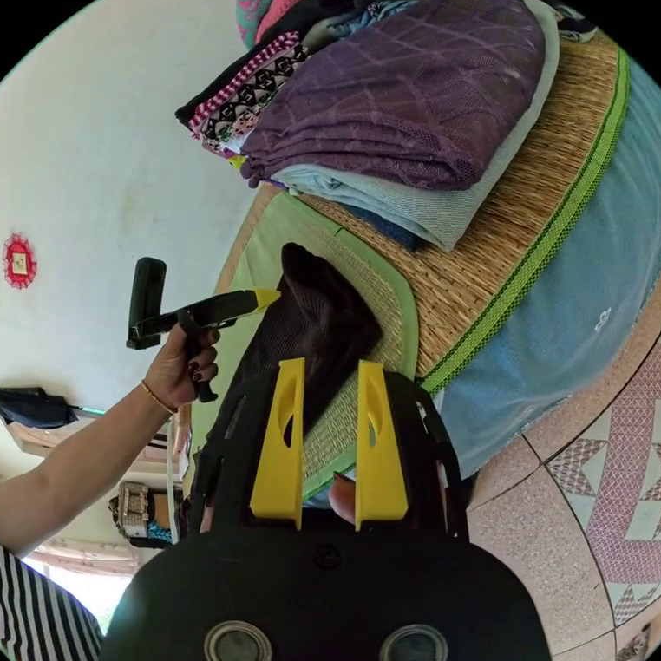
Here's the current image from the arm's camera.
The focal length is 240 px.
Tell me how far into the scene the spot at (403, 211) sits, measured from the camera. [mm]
210
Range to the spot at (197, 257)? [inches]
49
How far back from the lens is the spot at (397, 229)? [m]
0.26
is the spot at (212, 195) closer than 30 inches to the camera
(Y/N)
N
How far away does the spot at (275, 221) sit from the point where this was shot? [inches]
30
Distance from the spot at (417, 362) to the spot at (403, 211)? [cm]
15
